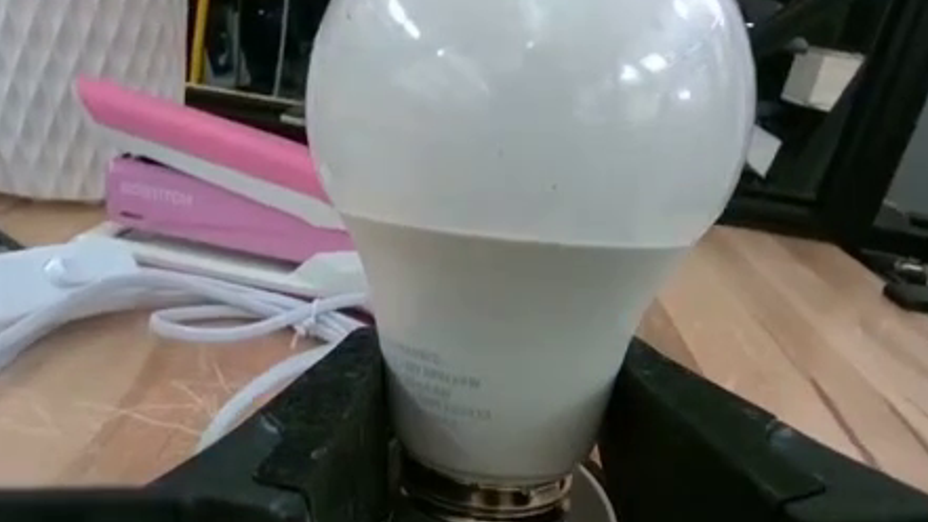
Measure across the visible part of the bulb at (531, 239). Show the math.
Physical size ≈ 4.1 cm
Opposite edges: (323, 176), (661, 279)
Size in pixels = sqrt((661 - 323)^2 + (279 - 176)^2) = 353 px
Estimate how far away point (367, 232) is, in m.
0.079
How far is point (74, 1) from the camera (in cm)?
31.2
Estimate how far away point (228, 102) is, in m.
0.564
